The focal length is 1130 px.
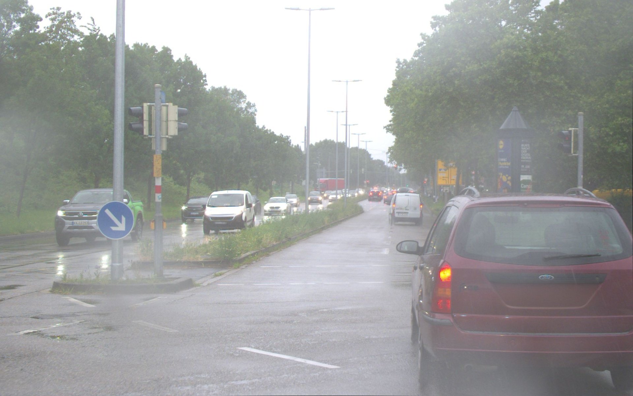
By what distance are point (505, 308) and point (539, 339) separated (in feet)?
0.95

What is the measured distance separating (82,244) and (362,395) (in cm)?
1001

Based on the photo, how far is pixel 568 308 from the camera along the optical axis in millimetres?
7225

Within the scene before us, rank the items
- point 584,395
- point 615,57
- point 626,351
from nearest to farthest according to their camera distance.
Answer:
point 626,351
point 584,395
point 615,57

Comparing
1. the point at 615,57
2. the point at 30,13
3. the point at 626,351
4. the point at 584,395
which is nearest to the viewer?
the point at 626,351

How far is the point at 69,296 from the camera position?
17268mm

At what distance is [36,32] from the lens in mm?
68891

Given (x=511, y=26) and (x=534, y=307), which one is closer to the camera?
(x=534, y=307)

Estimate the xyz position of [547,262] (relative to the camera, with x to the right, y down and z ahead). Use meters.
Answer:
(1.50, 0.44, 7.28)

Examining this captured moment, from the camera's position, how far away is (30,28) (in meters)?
66.5

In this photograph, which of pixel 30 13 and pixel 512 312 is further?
pixel 30 13

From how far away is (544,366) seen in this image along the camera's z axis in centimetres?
715

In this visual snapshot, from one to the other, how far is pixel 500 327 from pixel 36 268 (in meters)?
11.4

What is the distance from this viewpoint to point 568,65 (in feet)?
189

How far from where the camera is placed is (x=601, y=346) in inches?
284

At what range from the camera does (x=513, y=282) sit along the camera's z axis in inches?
287

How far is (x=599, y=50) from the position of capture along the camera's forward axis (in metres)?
55.7

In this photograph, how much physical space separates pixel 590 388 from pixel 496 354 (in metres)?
0.64

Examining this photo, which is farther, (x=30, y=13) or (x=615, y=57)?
(x=30, y=13)

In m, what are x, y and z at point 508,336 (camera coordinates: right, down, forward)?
(1.25, 0.91, 7.27)

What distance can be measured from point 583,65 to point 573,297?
49111mm

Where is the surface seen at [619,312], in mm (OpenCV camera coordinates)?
(1956, 751, 7232)

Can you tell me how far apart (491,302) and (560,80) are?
156 feet
